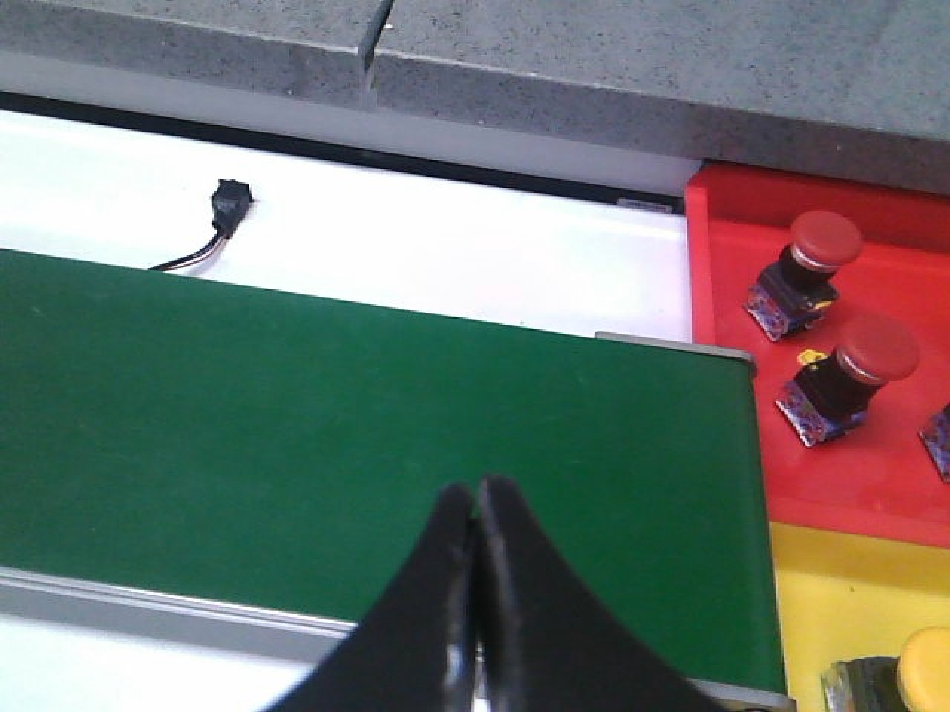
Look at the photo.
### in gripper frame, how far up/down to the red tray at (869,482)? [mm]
138 millimetres down.

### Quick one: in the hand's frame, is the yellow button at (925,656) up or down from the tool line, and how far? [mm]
130 millimetres down.

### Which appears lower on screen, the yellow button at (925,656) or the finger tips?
The yellow button at (925,656).

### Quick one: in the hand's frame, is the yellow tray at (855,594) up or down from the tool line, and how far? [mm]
169 millimetres down.

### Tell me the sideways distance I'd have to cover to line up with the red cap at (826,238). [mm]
184 millimetres right.

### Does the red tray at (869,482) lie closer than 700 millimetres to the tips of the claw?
Yes.

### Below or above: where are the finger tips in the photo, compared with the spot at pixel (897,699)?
Above.

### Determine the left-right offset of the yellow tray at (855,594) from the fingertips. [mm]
182 millimetres right.

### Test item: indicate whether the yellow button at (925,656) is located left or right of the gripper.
Right.

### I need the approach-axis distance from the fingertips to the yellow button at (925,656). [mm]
Roughly 113 millimetres.

